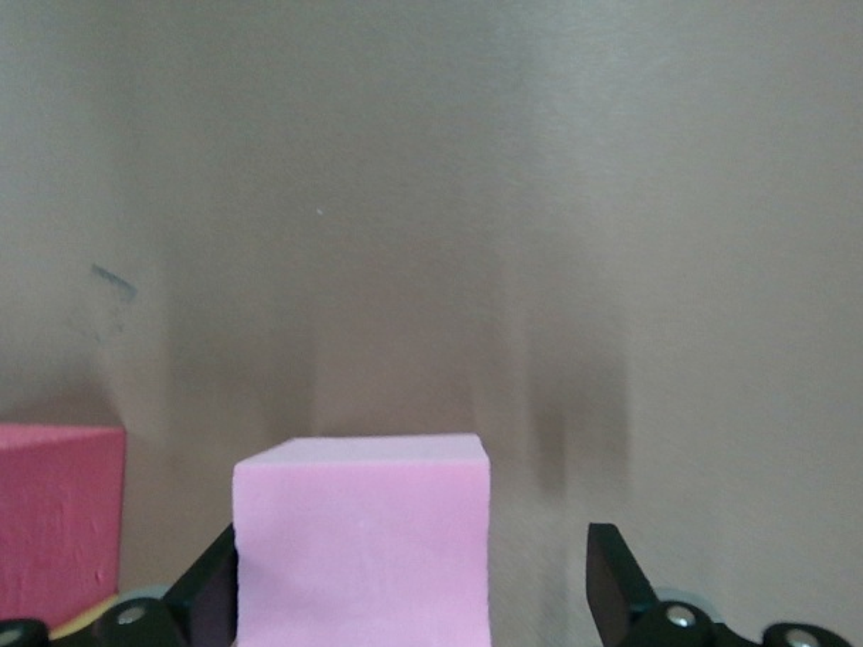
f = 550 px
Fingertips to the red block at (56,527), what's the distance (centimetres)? My estimate: 11.3 cm.
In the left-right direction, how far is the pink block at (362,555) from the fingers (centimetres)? 1.2 cm to the left or so.
